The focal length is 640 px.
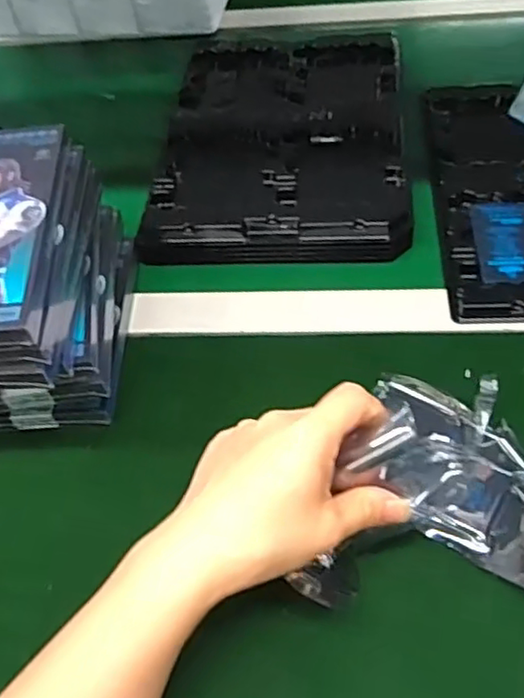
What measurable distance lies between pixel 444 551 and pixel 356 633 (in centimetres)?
6.9

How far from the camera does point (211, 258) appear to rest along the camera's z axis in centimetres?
52.1

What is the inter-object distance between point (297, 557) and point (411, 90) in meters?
0.503

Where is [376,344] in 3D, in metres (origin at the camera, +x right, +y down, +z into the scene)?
(0.084, -0.002, 0.462)

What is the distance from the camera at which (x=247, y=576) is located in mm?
288

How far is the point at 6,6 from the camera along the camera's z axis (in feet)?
2.522

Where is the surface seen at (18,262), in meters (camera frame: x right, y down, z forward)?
(-0.129, -0.046, 0.351)

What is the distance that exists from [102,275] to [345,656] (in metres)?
0.293

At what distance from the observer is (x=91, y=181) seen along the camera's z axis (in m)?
0.438

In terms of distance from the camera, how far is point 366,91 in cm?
65.4

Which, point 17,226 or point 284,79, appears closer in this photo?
point 17,226

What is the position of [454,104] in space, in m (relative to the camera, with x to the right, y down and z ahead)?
(0.184, -0.231, 0.606)

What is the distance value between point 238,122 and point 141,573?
0.412 m

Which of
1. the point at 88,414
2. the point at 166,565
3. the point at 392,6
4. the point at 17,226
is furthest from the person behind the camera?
the point at 392,6

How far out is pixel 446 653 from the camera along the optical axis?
326mm

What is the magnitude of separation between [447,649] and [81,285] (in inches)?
11.85

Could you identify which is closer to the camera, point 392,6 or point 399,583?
point 399,583

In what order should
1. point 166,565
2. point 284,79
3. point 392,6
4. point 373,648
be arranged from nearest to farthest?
point 166,565 < point 373,648 < point 284,79 < point 392,6

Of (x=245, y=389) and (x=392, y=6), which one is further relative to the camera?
(x=392, y=6)

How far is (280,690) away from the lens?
31.8 cm

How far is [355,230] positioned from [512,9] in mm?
440

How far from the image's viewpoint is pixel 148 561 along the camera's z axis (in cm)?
29.5

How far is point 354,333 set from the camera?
1.537 feet
